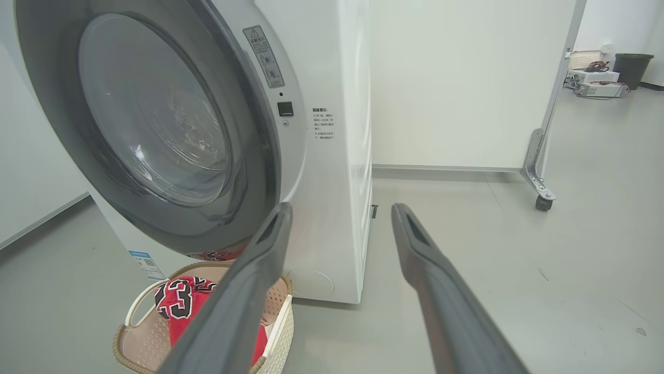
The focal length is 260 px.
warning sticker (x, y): (264, 55)
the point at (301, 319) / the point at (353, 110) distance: 0.450 m
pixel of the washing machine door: (155, 130)
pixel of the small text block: (319, 123)
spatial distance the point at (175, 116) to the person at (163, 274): no person in view
